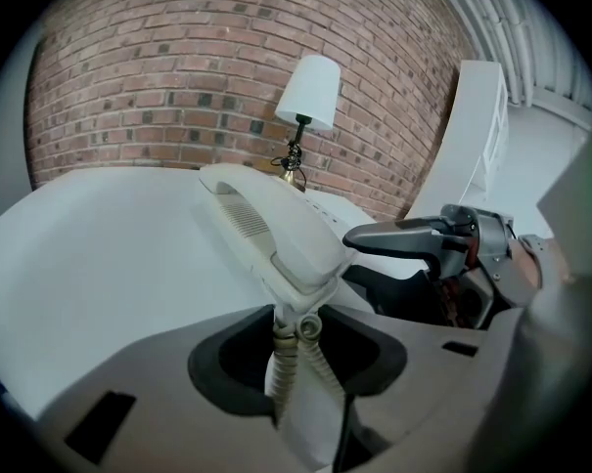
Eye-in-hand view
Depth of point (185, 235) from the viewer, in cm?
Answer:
Approximately 17.9 cm.
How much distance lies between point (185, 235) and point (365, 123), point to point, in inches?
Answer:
Approximately 27.3 in.
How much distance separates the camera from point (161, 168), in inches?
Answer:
Approximately 13.7 in.
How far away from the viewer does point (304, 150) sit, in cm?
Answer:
Approximately 48.5 cm.
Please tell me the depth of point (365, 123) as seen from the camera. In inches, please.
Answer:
Approximately 18.7 in.
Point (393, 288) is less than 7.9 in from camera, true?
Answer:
Yes.
